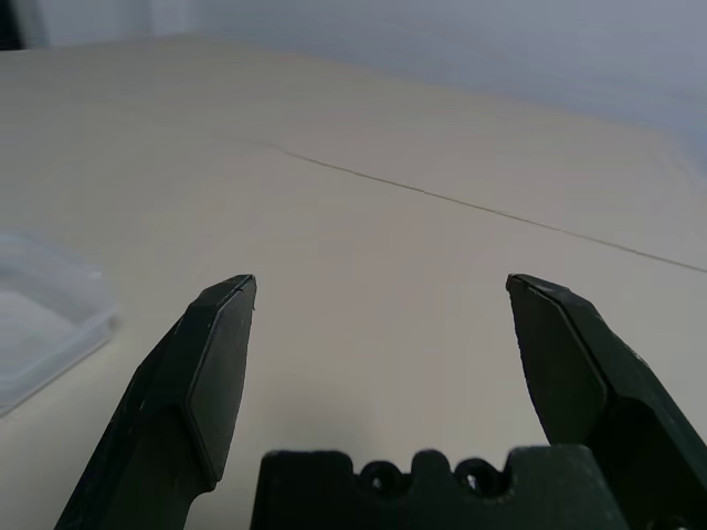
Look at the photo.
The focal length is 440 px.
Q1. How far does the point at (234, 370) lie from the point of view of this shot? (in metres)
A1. About 0.105 metres from the camera.

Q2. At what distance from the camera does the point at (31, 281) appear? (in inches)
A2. Somewhere near 10.7 inches.

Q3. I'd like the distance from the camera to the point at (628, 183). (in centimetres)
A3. About 57.8 centimetres from the camera.

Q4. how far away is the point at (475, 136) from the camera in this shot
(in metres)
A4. Approximately 0.677 metres.

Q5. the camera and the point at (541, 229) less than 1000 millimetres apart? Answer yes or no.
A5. Yes

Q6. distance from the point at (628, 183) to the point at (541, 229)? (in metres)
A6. 0.235 metres

